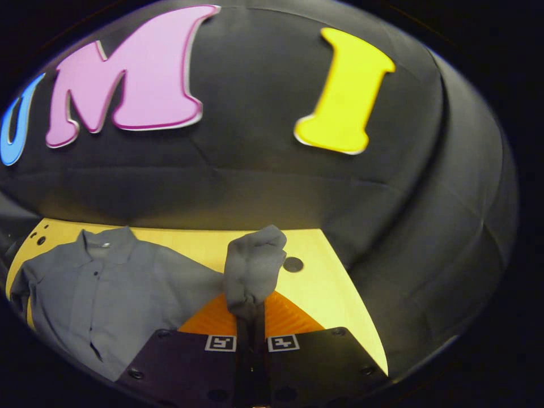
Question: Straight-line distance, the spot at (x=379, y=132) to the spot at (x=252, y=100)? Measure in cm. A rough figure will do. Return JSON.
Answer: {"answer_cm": 23}

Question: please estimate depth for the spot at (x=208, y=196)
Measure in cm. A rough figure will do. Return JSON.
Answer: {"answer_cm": 36}

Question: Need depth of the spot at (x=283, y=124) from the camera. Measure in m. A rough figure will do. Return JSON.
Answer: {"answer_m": 0.25}

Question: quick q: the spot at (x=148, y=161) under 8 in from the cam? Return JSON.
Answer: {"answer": false}

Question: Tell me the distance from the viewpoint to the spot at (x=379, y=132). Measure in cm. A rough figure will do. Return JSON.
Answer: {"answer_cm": 27}

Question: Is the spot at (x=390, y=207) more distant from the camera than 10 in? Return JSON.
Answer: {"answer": true}

